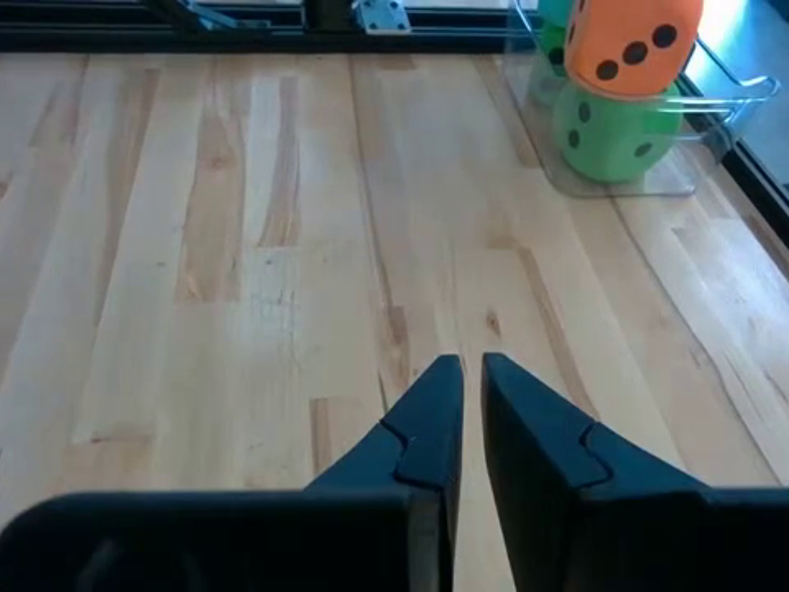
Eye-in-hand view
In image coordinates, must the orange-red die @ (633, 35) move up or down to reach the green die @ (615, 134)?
down

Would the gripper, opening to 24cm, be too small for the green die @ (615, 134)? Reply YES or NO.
NO

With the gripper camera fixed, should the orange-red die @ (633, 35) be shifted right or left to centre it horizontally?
left

